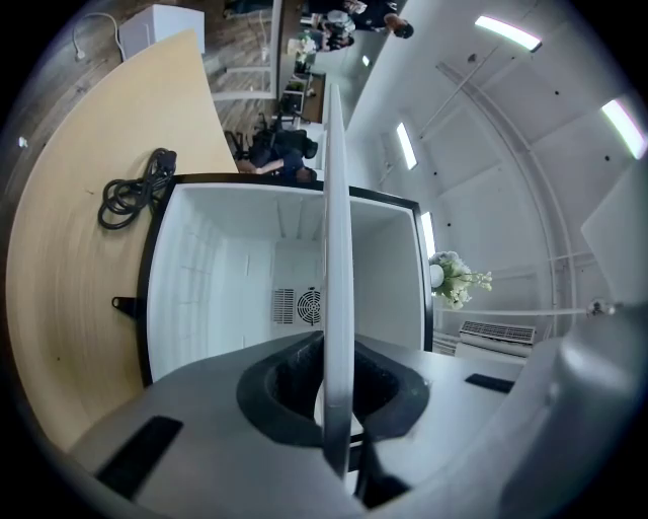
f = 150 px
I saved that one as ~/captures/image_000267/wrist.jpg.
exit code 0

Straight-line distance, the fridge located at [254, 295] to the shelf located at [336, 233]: 0.34 m.
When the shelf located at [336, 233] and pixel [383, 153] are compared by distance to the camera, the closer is the shelf located at [336, 233].
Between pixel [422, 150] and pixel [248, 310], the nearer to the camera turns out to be pixel [248, 310].
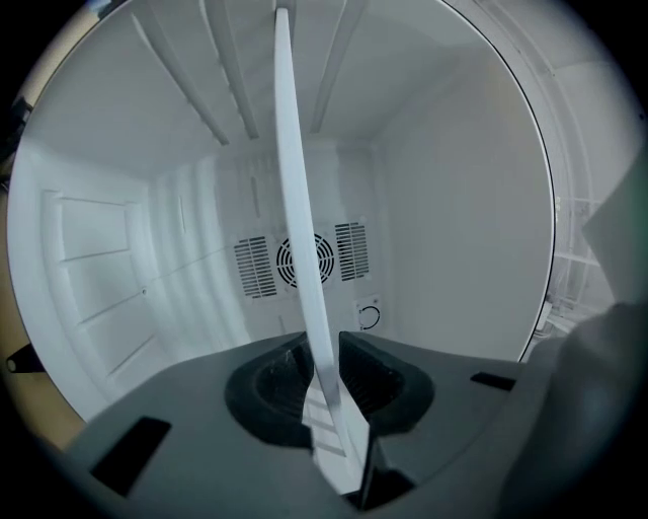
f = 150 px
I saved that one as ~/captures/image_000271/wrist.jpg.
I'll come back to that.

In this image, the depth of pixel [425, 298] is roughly 0.17 m.
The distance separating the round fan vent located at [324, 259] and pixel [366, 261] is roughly 0.07 m.
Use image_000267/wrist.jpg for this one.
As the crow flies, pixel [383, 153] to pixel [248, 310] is 4.73 m.
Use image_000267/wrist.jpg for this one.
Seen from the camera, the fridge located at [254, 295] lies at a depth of 0.36 m.
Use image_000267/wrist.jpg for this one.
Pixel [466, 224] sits 1.86 m from the camera.
